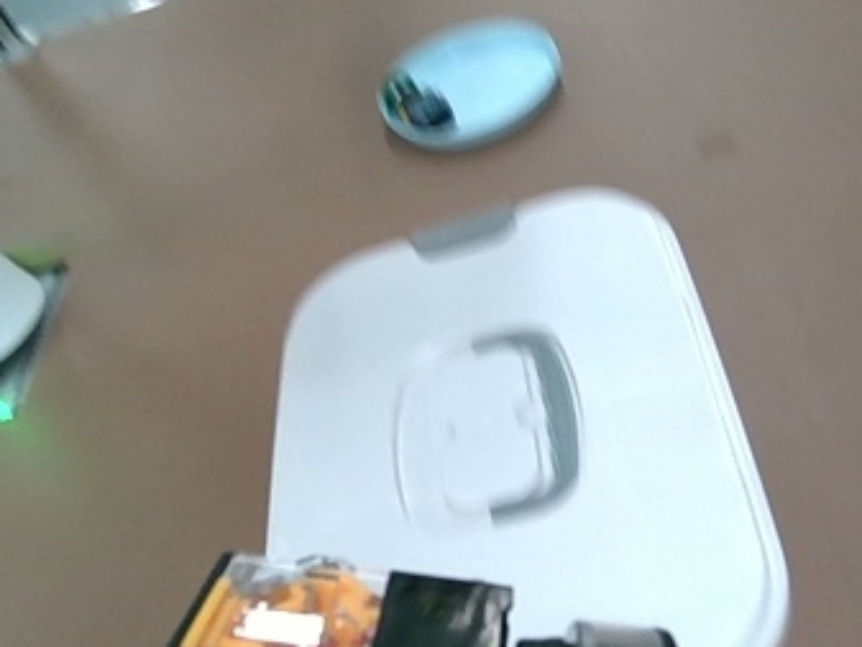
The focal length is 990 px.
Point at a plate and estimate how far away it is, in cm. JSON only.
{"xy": [492, 67], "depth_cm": 100.2}
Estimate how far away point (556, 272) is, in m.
0.56
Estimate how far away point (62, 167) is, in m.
1.14
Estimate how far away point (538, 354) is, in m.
0.53
